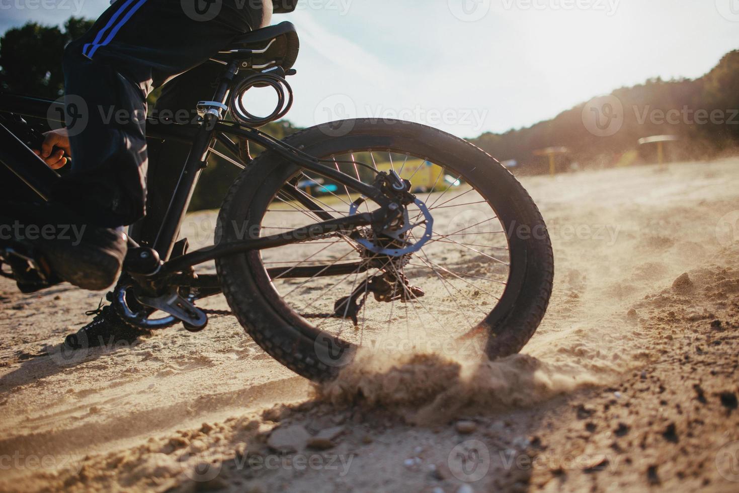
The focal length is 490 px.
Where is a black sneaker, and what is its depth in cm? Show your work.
Location: (104, 331)
Endpoints: (64, 338), (150, 330)
Size in pixels = √((150 - 64)² + (338 - 330)²) = 86 px
True size ≈ 21.8 cm
Depth = focal length × true size / size in pixels = 490 × 21.8 / 86 = 124.2 cm
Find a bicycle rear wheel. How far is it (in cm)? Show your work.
Location: (382, 288)
Endpoints: (220, 258), (551, 253)
Size in pixels = √((551 - 220)² + (258 - 253)²) = 331 px
True size ≈ 63.4 cm
Depth = focal length × true size / size in pixels = 490 × 63.4 / 331 = 93.9 cm
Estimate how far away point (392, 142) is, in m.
0.92
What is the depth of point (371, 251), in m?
0.90
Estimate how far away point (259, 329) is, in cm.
81.0
